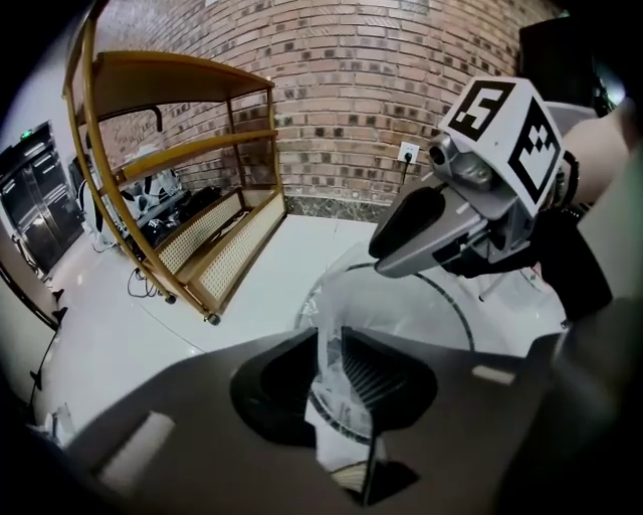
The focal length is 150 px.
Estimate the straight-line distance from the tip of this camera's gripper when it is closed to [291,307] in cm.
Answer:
38.3

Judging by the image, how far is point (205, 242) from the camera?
1.982 ft

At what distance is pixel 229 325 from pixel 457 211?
559 mm

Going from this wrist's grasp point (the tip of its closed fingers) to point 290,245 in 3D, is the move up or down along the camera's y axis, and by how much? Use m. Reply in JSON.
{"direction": "up", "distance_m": 0.094}

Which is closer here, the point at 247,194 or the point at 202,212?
the point at 202,212

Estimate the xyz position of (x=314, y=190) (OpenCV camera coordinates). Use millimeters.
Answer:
(-55, -346, 780)

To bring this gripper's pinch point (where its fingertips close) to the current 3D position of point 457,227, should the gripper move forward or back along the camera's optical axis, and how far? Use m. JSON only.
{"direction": "back", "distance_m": 0.024}

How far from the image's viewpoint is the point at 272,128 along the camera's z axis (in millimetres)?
548

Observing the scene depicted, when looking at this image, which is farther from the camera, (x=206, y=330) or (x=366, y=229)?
(x=366, y=229)

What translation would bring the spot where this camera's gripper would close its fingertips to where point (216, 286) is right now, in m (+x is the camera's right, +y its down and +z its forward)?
(-0.326, 0.038, 0.274)

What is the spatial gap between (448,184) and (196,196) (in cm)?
109.0

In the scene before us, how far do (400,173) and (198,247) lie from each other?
999mm

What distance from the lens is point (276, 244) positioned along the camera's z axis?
0.67 metres

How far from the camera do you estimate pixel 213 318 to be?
0.38 meters

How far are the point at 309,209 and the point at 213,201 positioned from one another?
2.050 ft

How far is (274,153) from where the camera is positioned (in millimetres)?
629

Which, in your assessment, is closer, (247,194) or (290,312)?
(290,312)

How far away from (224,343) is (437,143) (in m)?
0.58

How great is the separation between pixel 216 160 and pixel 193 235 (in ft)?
1.74

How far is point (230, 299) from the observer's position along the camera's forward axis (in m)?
0.46

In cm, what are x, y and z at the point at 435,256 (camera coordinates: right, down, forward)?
(8.7, 0.2, 10.5)

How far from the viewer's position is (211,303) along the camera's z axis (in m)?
0.36

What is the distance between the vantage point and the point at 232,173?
767mm

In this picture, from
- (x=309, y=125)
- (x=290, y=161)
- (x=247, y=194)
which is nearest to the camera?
(x=309, y=125)

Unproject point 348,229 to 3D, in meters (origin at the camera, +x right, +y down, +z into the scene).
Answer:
(0.118, -0.130, 0.773)

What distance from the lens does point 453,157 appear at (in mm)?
90

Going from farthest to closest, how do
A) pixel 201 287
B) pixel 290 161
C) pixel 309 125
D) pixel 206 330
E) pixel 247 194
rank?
pixel 247 194
pixel 290 161
pixel 309 125
pixel 206 330
pixel 201 287
